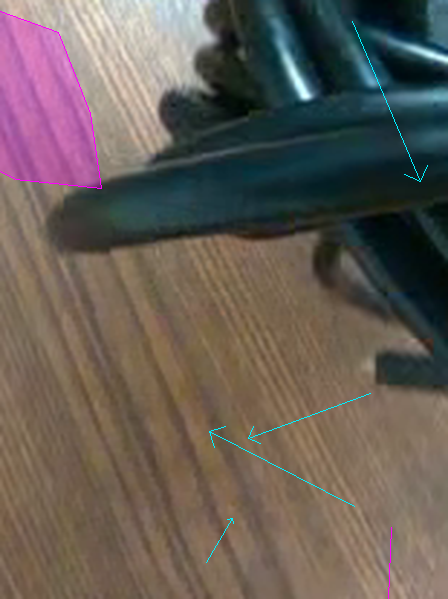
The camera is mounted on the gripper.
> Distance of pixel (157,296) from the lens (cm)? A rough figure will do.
29 cm.
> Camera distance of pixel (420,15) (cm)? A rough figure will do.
13 cm.
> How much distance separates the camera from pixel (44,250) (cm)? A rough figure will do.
29 cm.
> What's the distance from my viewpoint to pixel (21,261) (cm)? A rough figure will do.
29 cm.
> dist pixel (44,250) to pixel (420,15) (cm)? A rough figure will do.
18 cm.
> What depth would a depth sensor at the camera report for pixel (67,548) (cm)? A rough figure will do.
28 cm.
